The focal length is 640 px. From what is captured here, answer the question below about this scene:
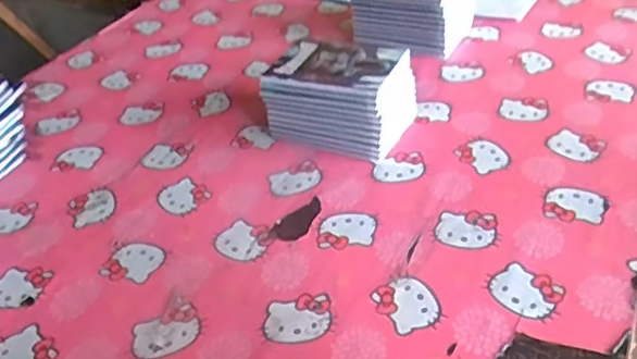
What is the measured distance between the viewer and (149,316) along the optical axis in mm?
813

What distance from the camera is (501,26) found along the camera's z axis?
4.527ft

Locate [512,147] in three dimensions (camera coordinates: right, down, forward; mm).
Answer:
(310, -51, 1023)

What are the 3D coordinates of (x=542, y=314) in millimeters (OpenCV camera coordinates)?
(263, 159, 751)

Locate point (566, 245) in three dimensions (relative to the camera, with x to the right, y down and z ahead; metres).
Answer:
(0.325, 0.086, 0.839)

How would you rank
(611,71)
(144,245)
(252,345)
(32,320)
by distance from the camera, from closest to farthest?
(252,345) < (32,320) < (144,245) < (611,71)

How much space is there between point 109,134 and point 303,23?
1.788 ft

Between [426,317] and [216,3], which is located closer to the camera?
[426,317]

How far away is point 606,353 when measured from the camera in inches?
27.65

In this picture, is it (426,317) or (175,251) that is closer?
(426,317)

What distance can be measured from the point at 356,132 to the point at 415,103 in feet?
0.53

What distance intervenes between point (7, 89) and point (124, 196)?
29.7cm

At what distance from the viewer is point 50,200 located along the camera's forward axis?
104.0 centimetres

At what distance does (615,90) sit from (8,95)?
1079mm

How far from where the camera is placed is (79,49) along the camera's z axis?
150.7cm

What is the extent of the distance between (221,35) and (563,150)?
0.85 meters

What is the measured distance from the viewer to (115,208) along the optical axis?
1014mm

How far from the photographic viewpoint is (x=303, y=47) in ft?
3.58

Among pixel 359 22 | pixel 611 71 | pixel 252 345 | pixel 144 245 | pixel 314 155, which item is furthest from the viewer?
pixel 359 22

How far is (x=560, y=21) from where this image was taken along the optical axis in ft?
4.65

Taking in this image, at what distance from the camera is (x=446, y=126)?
3.620 feet

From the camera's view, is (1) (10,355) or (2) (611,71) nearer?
(1) (10,355)

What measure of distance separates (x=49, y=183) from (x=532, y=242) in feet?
2.55
